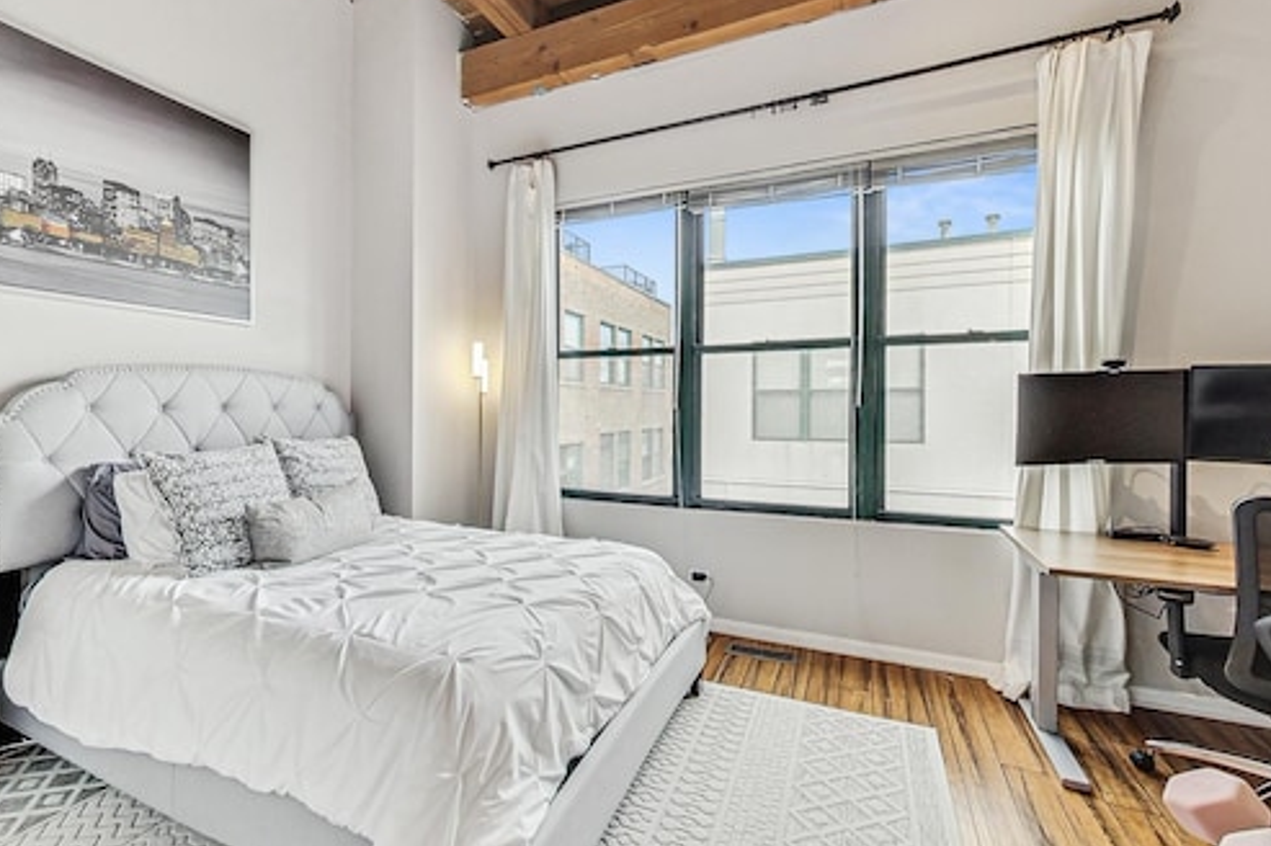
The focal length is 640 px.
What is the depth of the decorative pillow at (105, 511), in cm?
226.4
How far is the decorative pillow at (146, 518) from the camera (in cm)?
215.4
